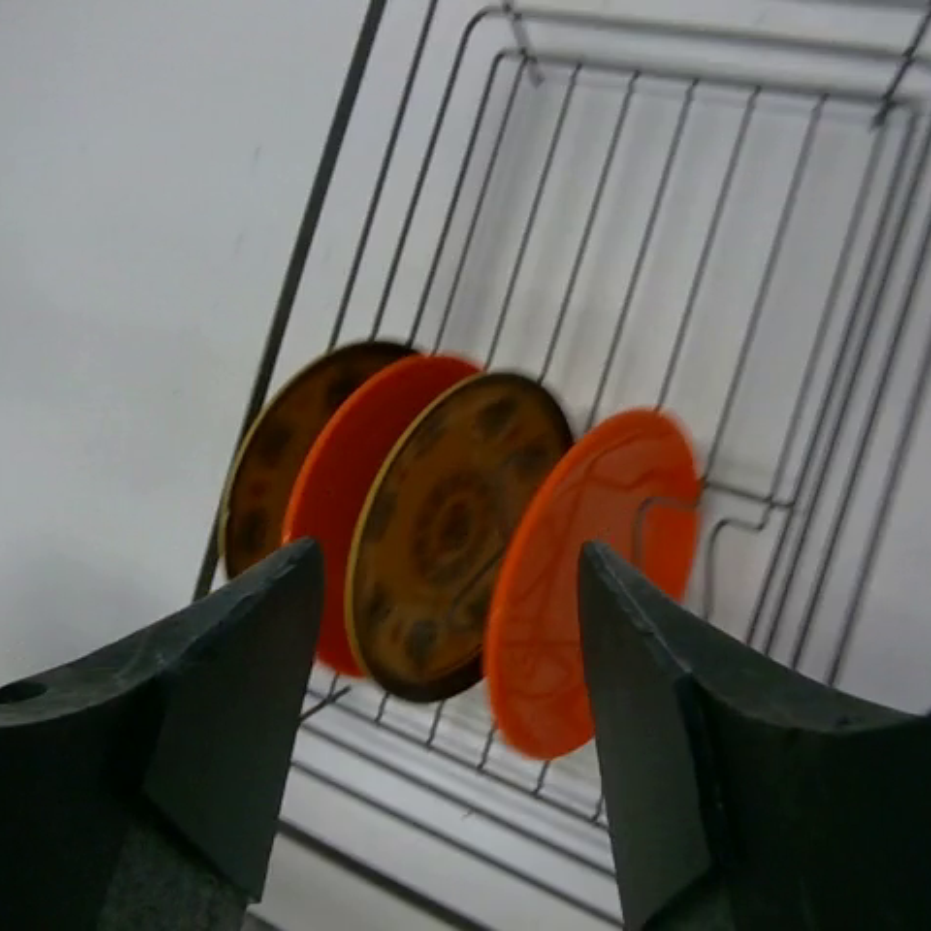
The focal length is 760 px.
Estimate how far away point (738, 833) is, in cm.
5.9
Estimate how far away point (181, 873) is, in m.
0.08
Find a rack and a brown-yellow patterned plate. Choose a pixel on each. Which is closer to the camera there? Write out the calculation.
Rack: at (703, 214), depth ≈ 38.1 cm
Brown-yellow patterned plate: at (462, 474), depth ≈ 32.8 cm
Depths: 32.8 < 38.1
Answer: brown-yellow patterned plate
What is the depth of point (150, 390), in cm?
48.6
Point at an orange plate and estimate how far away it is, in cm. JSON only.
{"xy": [635, 460], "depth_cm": 30.9}
